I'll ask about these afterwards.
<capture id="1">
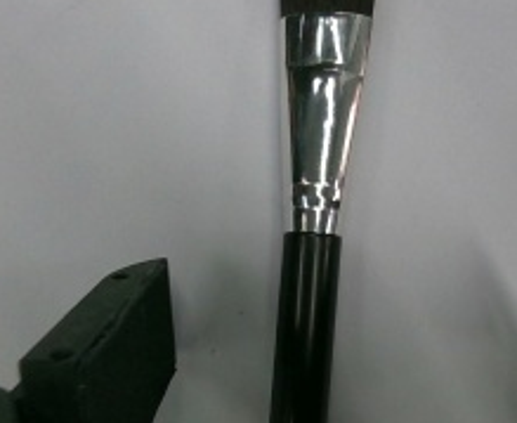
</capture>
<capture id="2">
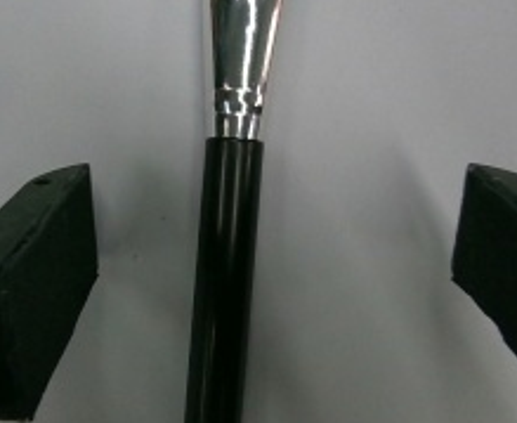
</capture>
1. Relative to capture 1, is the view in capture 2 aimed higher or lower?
Lower.
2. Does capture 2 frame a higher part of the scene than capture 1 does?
No.
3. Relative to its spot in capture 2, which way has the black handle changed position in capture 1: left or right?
Right.
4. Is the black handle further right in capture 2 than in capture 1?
No.
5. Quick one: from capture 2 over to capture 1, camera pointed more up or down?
Up.
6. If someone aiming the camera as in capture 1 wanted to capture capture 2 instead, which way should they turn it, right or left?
Right.
